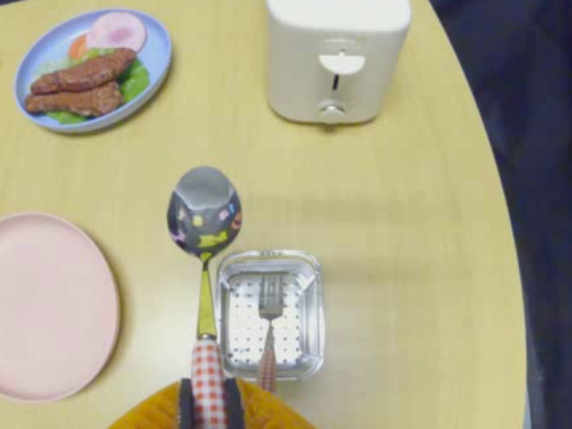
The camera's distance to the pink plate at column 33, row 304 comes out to 14.4 inches.
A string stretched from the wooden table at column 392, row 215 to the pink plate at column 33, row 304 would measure 14.9 inches.
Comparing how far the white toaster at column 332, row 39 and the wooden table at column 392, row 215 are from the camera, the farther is the wooden table.
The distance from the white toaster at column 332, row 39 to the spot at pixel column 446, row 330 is 12.7 inches.
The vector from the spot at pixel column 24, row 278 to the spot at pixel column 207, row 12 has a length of 17.7 inches.
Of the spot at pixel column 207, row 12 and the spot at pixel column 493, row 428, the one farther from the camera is the spot at pixel column 207, row 12.
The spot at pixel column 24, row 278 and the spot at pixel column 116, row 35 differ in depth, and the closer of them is the spot at pixel column 24, row 278.
